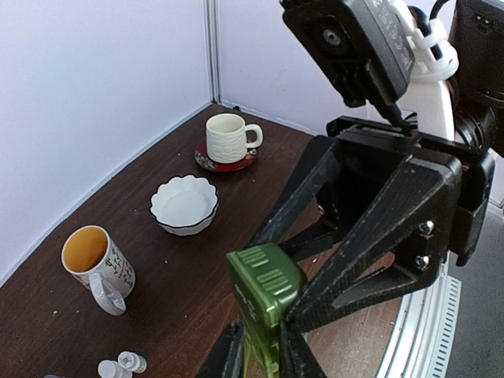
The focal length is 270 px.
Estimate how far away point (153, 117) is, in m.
0.699
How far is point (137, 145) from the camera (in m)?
0.686
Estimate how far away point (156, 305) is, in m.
0.401
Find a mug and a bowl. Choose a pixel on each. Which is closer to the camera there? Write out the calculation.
Mug: pixel (91, 257), depth ≈ 38.0 cm
Bowl: pixel (184, 204), depth ≈ 53.9 cm
Comparison: 38.0 < 53.9
Answer: mug
